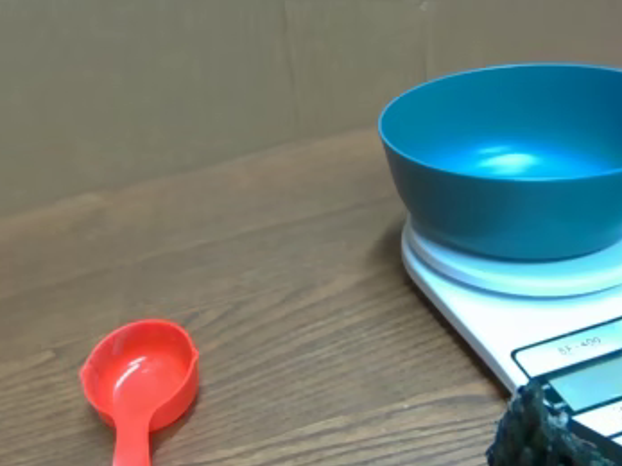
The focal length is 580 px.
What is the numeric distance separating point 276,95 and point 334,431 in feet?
1.277

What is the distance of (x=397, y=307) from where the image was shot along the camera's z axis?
0.380 meters

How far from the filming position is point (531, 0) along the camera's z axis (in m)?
0.641

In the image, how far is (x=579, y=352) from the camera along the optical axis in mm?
306

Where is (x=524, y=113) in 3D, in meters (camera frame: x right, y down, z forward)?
(0.146, -0.083, 0.426)

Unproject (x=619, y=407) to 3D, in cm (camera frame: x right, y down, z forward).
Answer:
(13.6, 7.8, 28.1)

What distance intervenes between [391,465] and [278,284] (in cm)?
16.2

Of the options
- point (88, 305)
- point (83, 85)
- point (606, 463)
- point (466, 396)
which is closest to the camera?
point (606, 463)

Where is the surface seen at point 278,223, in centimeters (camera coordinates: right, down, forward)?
(-2.8, -0.8, 48.5)

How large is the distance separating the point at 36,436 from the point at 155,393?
7.3cm

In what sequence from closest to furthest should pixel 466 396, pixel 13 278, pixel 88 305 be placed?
1. pixel 466 396
2. pixel 88 305
3. pixel 13 278

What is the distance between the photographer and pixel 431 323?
1.196ft

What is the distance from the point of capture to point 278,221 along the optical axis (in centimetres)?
48.8

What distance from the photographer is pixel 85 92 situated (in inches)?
21.34

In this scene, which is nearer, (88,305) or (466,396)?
(466,396)

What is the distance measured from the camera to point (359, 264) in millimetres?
423

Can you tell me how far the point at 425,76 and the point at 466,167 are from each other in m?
0.250

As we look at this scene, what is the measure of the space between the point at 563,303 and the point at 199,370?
20.6 centimetres

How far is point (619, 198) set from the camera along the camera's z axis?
0.987ft

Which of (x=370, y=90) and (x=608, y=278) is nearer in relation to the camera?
(x=608, y=278)

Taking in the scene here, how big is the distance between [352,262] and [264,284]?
65 millimetres

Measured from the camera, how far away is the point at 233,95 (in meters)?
0.589

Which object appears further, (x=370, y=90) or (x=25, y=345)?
(x=370, y=90)
